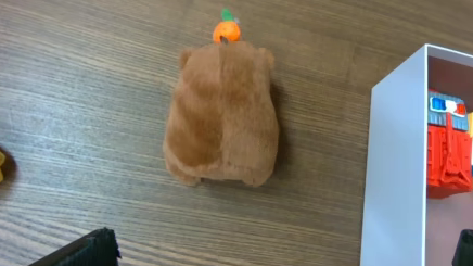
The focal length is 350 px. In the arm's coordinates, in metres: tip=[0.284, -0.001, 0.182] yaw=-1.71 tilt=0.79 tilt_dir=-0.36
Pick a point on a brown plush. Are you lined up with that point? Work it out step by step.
Brown plush: pixel (220, 136)
Spot straight below the gripper: (232, 239)
Offset right in the picture ~ -0.017 m
Offset up in the picture ~ 0.061 m
Picture right, in the arm's axes = (cos(yaw), sin(yaw)) = (cos(-1.71), sin(-1.71)) = (-0.139, -0.990)
Picture up, in the arm's axes = (-sin(yaw), cos(yaw)) = (0.990, -0.139)
Move = offset right * picture right + offset up * picture up = -0.017 * (-0.139, -0.990) + 0.061 * (0.990, -0.139) = (0.063, 0.008) m
Target = tip + move = (0.284, -0.001) + (0.063, 0.008) = (0.347, 0.007) m
Length of the move = sqrt(0.063**2 + 0.008**2) = 0.064 m
Lined up (within 0.02 m)? 0.064 >= 0.02, so no
